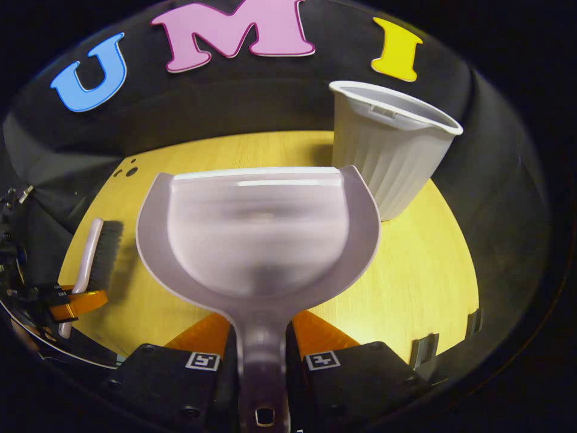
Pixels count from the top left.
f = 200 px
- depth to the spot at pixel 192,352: 58 mm
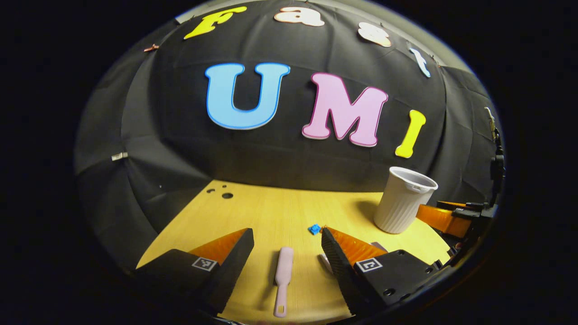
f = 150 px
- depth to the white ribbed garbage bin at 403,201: 330 mm
